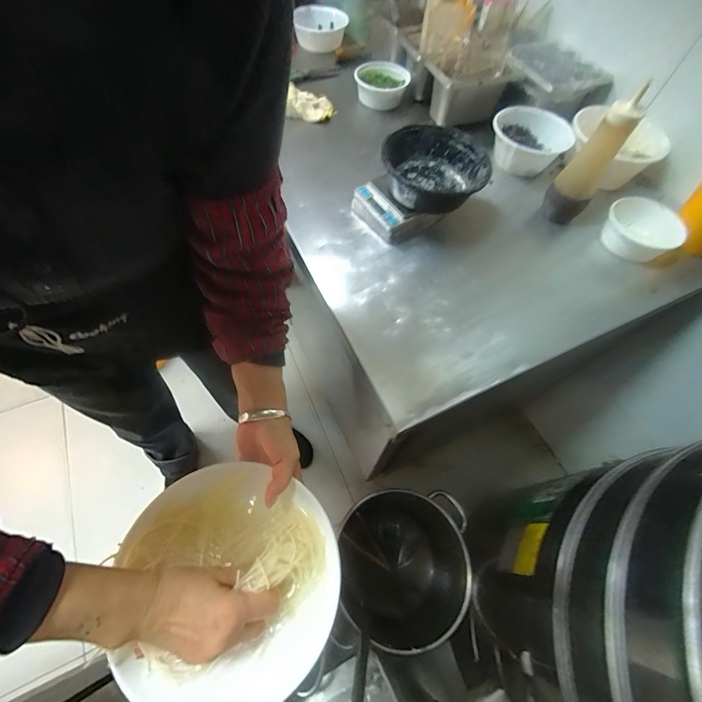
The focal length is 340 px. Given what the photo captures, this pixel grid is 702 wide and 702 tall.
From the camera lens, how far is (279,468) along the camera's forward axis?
39.7 centimetres

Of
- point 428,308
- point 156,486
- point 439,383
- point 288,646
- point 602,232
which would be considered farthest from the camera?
point 156,486

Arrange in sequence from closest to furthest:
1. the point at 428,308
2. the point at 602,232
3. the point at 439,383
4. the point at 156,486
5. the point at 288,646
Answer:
the point at 288,646, the point at 439,383, the point at 428,308, the point at 602,232, the point at 156,486

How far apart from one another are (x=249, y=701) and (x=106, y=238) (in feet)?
1.41

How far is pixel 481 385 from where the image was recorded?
45.2cm

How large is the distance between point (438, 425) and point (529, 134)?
998 millimetres

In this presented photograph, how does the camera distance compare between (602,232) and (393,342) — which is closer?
(393,342)

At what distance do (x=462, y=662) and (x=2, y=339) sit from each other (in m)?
1.08

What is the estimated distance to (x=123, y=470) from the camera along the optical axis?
3.749 ft

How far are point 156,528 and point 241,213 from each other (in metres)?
0.34

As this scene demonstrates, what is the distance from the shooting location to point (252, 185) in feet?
0.96

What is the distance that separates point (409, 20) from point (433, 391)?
942mm

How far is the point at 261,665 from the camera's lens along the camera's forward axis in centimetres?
34.7

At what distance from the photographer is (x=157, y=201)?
0.25 meters

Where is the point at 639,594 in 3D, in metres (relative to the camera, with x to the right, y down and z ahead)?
(0.427, 0.360, 0.510)

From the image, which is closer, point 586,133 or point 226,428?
point 586,133

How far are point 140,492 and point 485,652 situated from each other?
1065 mm

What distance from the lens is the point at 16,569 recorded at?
0.805ft

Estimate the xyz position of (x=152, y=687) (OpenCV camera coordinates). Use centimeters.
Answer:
(-18.7, 31.6, 32.3)

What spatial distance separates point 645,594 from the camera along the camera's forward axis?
50.2 centimetres

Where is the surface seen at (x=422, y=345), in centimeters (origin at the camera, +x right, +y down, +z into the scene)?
(10.0, -0.8, 48.5)

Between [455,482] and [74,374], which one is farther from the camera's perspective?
[455,482]

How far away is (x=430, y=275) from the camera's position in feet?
1.78
